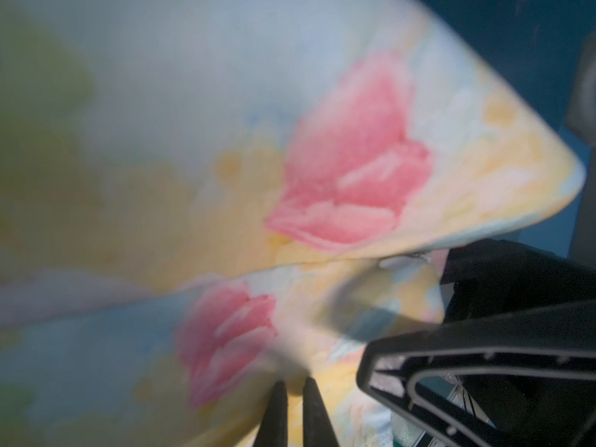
**Looking at this photo, what's the depth of pixel <383, 67>? [centimetres] Roughly is fine. Use a full sentence.**
The camera is separated from pixel <383, 67> by 5 centimeters.

**How distant is pixel <103, 412> from pixel <383, 67>? [centimetres] Roughly is fine. Use a full sentence.**
The actual distance between pixel <383, 67> and pixel <103, 412> is close to 10 centimeters.

**Using depth, how far is pixel <158, 346> from pixel <225, 417>? [centimetres] Roughly is fine. Use a full sentence.**
As the crow flies, pixel <158, 346> to pixel <225, 417> is 4 centimeters.

**Along the viewing direction, how far away is pixel <340, 391>? [centimetres] Roughly is fine. Use a full sentence.**
The z-distance from the camera to pixel <340, 391> is 11 centimeters.

**distance from pixel <15, 224> to pixel <340, 391>? [centimetres] Roughly is fine. Use a full sentence.**
Between pixel <15, 224> and pixel <340, 391>, the distance is 12 centimeters.

**Pixel <145, 353> and pixel <225, 417>: how much farther off is the second one? [centimetres] Roughly is fine. Use a full sentence.**
The distance from the camera to pixel <225, 417> exceeds that to pixel <145, 353> by 2 centimeters.

**what depth is pixel <103, 412> at
[centimetres] Roughly is fine. Use a full sentence.**
The camera is separated from pixel <103, 412> by 6 centimeters.

